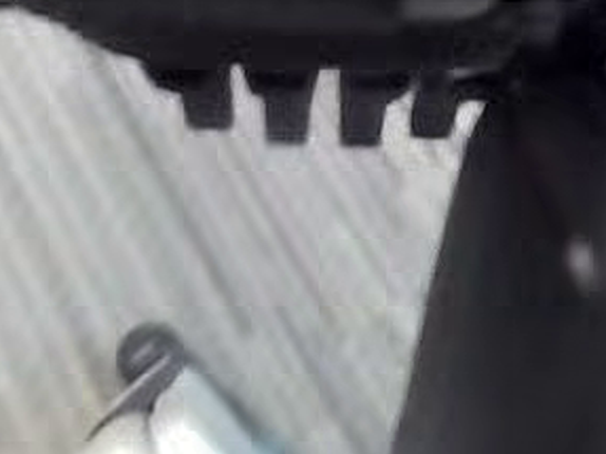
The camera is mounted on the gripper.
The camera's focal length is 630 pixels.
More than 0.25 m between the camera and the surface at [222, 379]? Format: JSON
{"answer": true}
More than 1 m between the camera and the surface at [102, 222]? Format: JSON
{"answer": false}
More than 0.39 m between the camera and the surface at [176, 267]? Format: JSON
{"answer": true}
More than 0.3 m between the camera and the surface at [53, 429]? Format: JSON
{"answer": true}
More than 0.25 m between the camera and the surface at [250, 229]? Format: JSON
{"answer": true}
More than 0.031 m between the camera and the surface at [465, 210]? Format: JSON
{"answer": true}
